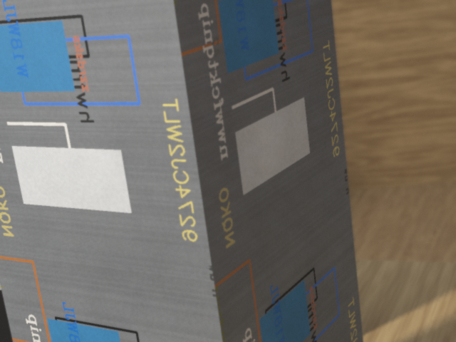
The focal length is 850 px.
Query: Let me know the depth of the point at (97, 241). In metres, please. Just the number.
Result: 0.208
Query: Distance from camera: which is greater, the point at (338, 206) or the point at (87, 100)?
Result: point at (338, 206)
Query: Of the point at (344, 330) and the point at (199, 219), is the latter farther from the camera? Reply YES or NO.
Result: NO
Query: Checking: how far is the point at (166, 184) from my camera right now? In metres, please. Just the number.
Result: 0.191
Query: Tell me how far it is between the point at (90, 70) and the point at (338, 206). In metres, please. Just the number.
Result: 0.089
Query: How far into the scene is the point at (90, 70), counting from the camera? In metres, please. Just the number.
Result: 0.193
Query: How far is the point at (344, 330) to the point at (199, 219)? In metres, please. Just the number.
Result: 0.085
